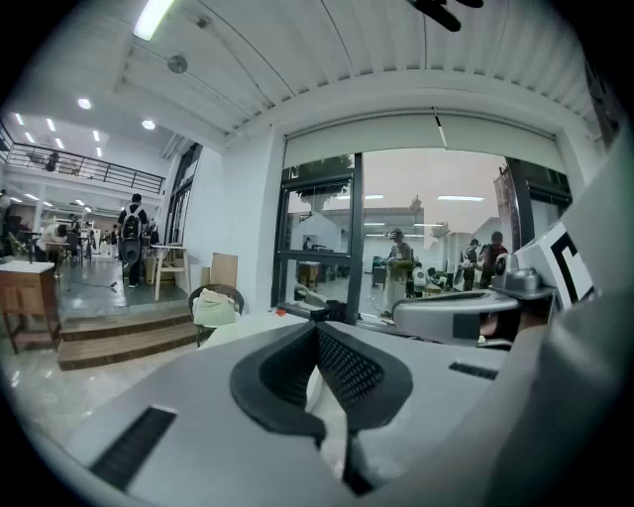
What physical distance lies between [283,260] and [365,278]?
3.238 ft

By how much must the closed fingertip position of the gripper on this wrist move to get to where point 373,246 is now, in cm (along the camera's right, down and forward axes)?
(51.8, -9.9, 118.4)

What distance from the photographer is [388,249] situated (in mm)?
1239

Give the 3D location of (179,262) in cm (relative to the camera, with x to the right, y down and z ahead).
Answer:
(-207.7, 18.1, 182.2)

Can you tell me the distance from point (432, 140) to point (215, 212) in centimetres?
275.3

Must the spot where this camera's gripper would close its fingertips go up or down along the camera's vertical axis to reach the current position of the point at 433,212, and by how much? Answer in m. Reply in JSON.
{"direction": "up", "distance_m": 0.387}

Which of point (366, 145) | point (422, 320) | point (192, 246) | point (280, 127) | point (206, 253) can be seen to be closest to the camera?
point (422, 320)

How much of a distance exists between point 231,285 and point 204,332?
670 mm

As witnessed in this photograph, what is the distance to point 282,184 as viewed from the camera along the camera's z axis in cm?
169.9

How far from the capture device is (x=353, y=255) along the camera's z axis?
1293mm

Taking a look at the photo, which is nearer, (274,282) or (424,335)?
(424,335)

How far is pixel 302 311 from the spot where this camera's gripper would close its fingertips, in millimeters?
1590

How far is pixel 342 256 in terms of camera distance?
1.361 m

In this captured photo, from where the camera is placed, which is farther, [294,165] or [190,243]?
[190,243]

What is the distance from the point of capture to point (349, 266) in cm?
144.0

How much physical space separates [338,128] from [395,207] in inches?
42.40

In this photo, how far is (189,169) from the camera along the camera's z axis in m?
3.513

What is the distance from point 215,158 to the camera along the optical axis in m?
2.166

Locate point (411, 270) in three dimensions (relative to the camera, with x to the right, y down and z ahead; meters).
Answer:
(0.823, 0.170, 1.149)

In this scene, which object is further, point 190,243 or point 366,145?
point 190,243

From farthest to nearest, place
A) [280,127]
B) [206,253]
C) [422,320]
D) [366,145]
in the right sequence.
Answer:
[206,253], [280,127], [366,145], [422,320]

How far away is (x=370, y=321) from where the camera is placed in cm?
127.1

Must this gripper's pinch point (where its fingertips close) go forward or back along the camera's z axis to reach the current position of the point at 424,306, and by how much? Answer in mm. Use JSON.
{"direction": "back", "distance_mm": 20}

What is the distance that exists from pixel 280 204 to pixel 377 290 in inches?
55.25

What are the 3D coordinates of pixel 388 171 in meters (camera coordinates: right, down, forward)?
(0.685, -0.745, 1.223)

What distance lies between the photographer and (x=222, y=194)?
188.9 cm

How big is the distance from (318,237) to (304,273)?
1.616ft
